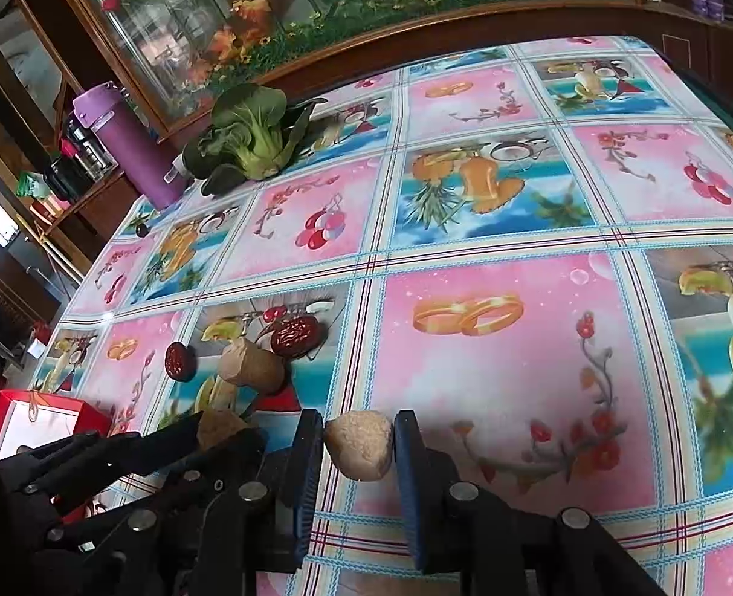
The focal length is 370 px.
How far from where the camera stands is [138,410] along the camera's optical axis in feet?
0.719

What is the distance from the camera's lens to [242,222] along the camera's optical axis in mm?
328

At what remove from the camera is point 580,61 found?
29.9 centimetres

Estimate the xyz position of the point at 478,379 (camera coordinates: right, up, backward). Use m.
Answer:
(0.048, -0.034, -0.151)

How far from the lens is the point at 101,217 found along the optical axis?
1.359 metres

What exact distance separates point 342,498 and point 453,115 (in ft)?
1.077

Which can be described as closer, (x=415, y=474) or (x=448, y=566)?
(x=448, y=566)

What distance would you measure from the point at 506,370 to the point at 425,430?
4.3 cm

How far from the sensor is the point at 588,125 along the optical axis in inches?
9.51

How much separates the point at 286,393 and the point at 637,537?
17.3 cm

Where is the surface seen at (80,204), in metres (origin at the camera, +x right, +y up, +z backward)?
(-1.270, 0.448, -1.264)

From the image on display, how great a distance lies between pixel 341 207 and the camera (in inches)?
10.82

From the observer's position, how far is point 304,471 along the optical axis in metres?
0.082

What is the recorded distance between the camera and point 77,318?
36.0 centimetres

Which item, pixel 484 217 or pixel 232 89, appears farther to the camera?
pixel 232 89

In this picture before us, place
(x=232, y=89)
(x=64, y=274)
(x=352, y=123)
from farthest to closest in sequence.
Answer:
(x=64, y=274) → (x=352, y=123) → (x=232, y=89)

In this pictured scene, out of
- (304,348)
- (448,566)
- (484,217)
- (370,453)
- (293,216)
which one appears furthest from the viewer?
(293,216)

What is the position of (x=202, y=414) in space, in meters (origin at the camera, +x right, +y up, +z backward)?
(-0.084, -0.059, -0.172)

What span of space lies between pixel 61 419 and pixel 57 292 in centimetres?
383.3

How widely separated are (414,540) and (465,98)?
14.91 inches

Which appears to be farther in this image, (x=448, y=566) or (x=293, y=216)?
(x=293, y=216)

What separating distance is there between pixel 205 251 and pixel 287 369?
0.186m

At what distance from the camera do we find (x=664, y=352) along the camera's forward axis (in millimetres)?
122
